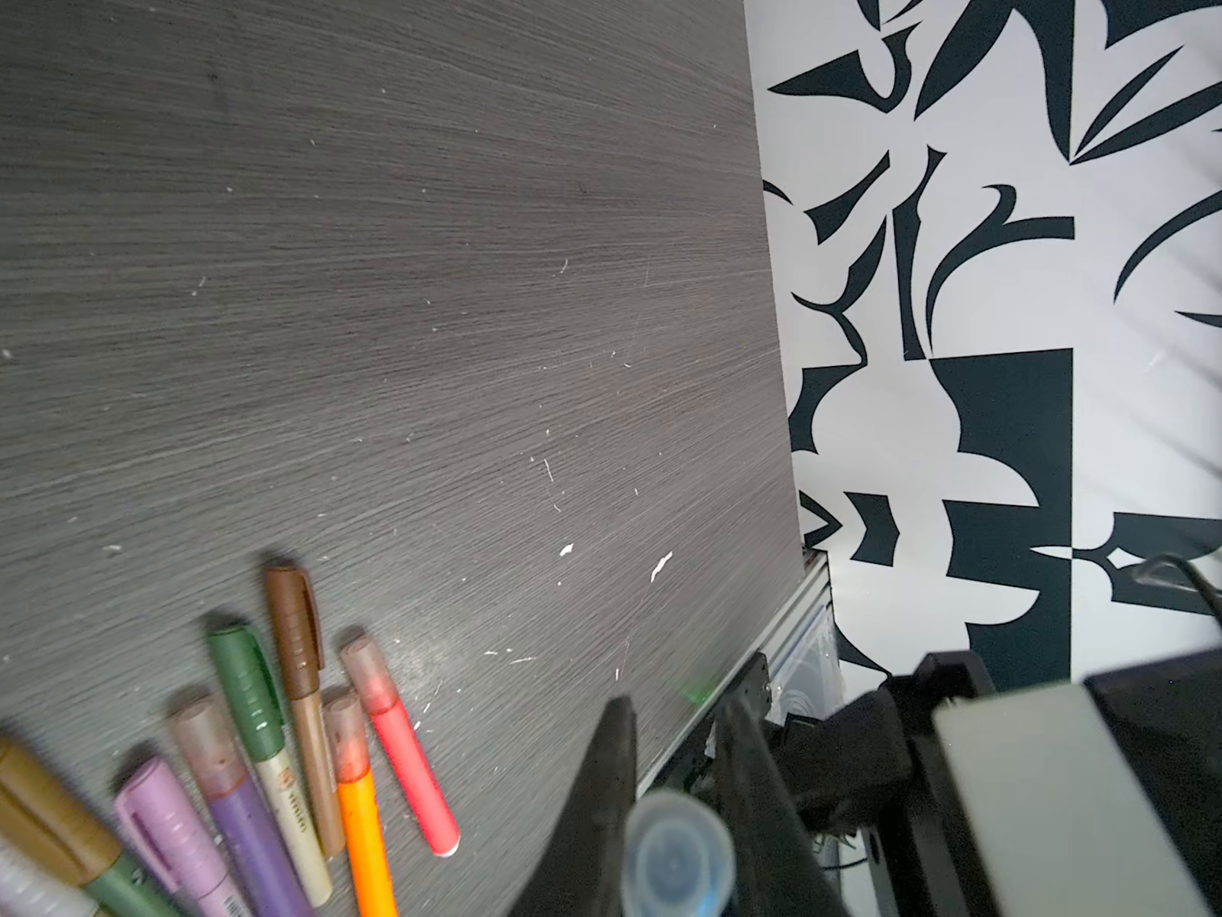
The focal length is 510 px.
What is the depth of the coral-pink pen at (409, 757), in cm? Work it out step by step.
Actual size ~ 13.5 cm
Edges: (351, 636), (455, 853)
Size in pixels = sqrt((455 - 351)**2 + (853 - 636)**2) = 241 px
Distance from the camera = focal length * actual size / size in pixels = 510 * 13.5 / 241 = 28.6 cm
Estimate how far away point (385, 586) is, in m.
0.27
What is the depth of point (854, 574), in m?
0.72
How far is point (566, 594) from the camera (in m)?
0.37
